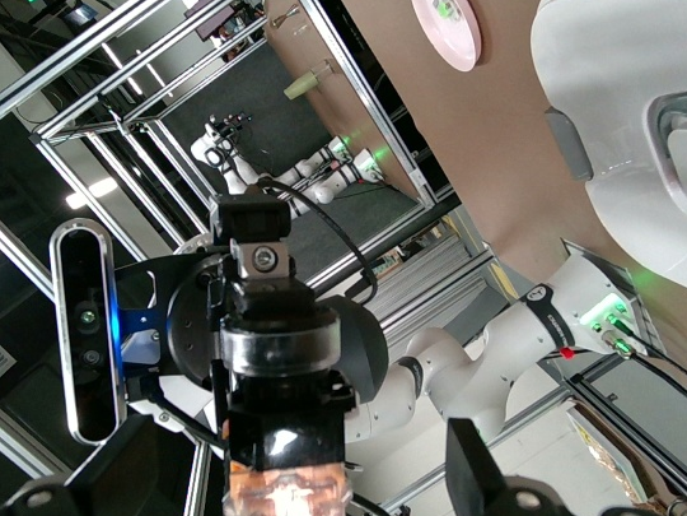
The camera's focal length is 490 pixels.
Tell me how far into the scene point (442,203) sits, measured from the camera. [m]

approximately 2.19 m

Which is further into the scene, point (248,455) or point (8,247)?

point (8,247)

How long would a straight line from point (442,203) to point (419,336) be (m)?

approximately 1.31 m

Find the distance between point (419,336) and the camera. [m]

approximately 0.98 m

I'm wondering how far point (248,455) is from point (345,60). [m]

approximately 1.98 m

